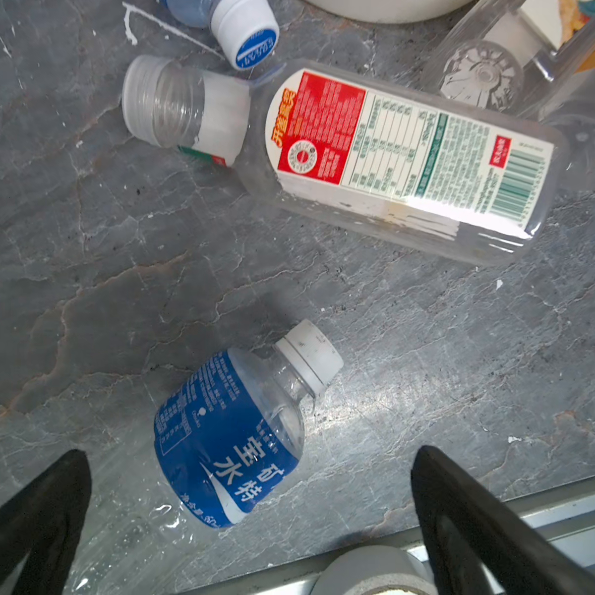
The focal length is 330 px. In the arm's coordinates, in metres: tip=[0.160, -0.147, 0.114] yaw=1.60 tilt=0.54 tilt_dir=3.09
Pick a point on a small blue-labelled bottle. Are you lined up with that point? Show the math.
Small blue-labelled bottle: at (230, 434)
Going straight down, the gripper lands at: (244, 418)
Offset right in the picture ≈ -0.006 m
Offset up in the picture ≈ -0.006 m
Picture right, in the arm's axes = (cos(yaw), sin(yaw)) = (cos(1.60), sin(1.60)) = (-0.029, 1.000)
Picture up, in the arm's axes = (-sin(yaw), cos(yaw)) = (-1.000, -0.029)
Move = offset right × picture right + offset up × picture up = -0.006 × (-0.029, 1.000) + (-0.006) × (-1.000, -0.029) = (0.006, -0.006) m
New position = tip + move = (0.160, -0.147) + (0.006, -0.006) = (0.166, -0.153) m
Distance to move = √(0.006² + (-0.006)²) = 0.008 m
Lined up (within 0.02 m)? 0.008 < 0.02, so yes
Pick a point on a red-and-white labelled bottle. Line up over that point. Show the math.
Red-and-white labelled bottle: at (394, 155)
Going straight down, the gripper lands at: (244, 418)
Offset right in the picture ≈ 0.064 m
Offset up in the picture ≈ 0.105 m
Picture right, in the arm's axes = (cos(yaw), sin(yaw)) = (cos(1.60), sin(1.60)) = (-0.029, 1.000)
Picture up, in the arm's axes = (-sin(yaw), cos(yaw)) = (-1.000, -0.029)
Move = offset right × picture right + offset up × picture up = 0.064 × (-0.029, 1.000) + 0.105 × (-1.000, -0.029) = (-0.107, 0.061) m
New position = tip + move = (0.160, -0.147) + (-0.107, 0.061) = (0.053, -0.086) m
Distance to move = √((-0.107)² + 0.061²) = 0.123 m
Lined up to begin with (within 0.02 m)? 0.123 ≥ 0.02, so no
